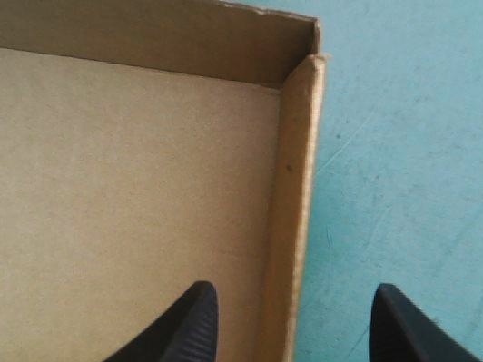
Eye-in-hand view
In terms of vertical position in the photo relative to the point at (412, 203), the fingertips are further down.
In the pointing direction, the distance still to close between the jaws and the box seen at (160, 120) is 13.7cm.
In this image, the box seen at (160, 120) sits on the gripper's left.
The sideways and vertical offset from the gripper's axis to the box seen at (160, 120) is 7.1cm to the left and 2.6cm up.
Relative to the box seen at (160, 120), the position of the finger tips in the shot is lower.
